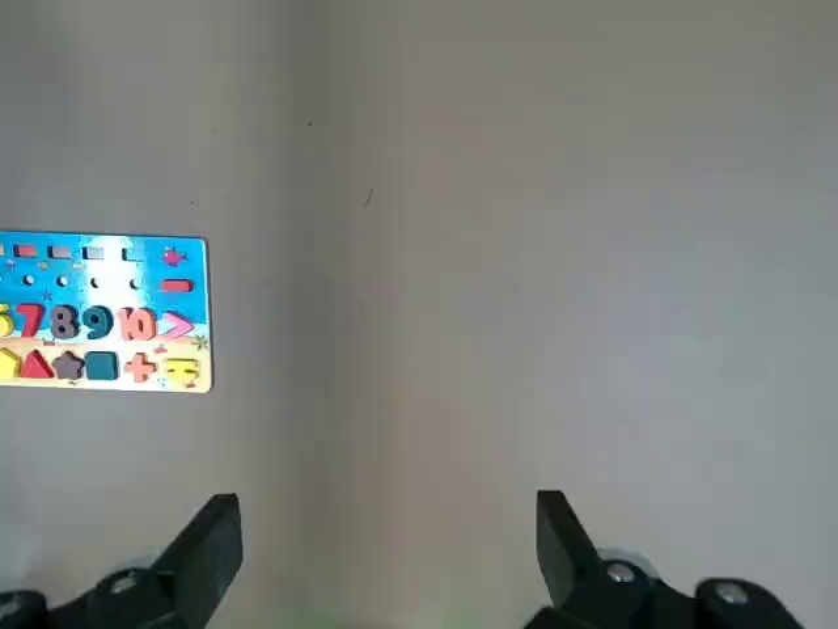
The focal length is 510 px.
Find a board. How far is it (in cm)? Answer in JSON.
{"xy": [102, 311], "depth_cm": 57.4}
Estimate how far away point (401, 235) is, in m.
0.56
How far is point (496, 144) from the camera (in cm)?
53.7
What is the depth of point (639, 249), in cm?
55.2
